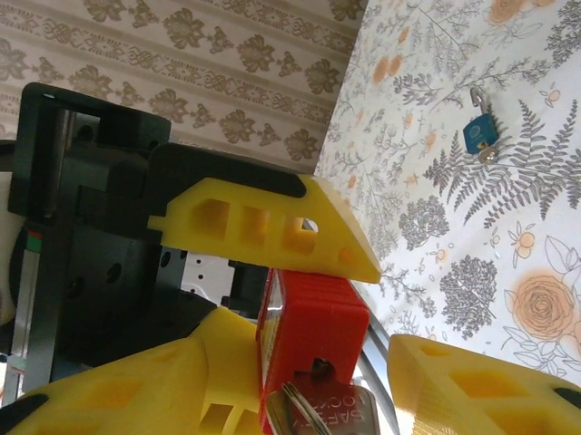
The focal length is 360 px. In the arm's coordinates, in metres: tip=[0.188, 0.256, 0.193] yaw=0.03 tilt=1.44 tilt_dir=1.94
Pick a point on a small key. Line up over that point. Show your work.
Small key: at (331, 407)
Where the gripper would land: (297, 352)
Error right in the image ≈ 0.012 m
Error up in the image ≈ -0.016 m
Image right, in the arm's axes = (cos(yaw), sin(yaw)) = (cos(0.03), sin(0.03)) = (1.000, 0.030)
Image up, in the arm's axes = (-sin(yaw), cos(yaw)) = (-0.030, 1.000)
Move = error right × image right + error up × image up = 0.012 × (1.000, 0.030) + (-0.016) × (-0.030, 1.000) = (0.012, -0.016) m
Target = tip + move = (0.188, 0.256) + (0.012, -0.016) = (0.200, 0.240) m
Length of the move = √(0.012² + (-0.016)²) = 0.02000 m
Already lined up (within 0.02 m)? 0.02000 ≥ 0.02, so no
